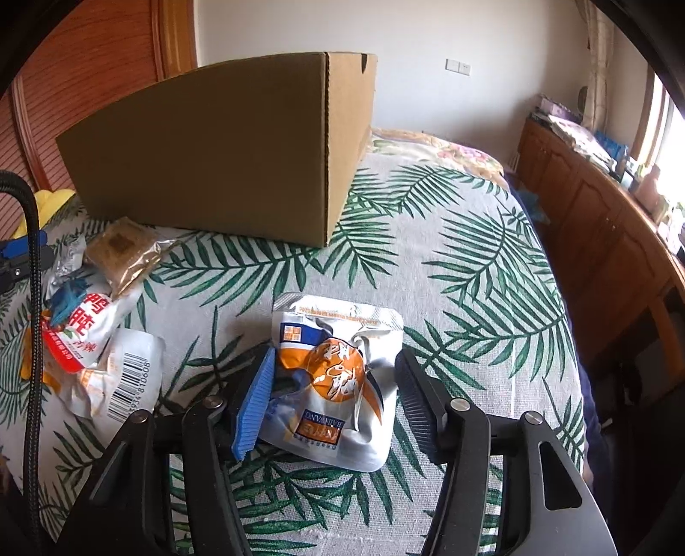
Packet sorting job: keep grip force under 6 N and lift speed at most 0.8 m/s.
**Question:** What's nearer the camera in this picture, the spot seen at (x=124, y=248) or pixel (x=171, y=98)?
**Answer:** pixel (x=171, y=98)

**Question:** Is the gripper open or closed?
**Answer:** The gripper is open.

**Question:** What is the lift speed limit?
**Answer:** 0.8 m/s

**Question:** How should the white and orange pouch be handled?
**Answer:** Grip gently; avoid crushing it.

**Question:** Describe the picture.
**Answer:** A gripper reaches towards a shiny white and orange pouch on a leaf-patterned cloth, with a cardboard box behind it and other packets to the left.

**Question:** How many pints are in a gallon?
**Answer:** There are 8 pints in a gallon.

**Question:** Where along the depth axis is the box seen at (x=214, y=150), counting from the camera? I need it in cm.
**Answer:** 12.6

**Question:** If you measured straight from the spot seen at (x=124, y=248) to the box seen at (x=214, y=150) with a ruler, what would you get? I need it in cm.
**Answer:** 10.1

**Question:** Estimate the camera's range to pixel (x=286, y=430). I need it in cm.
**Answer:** 9.4

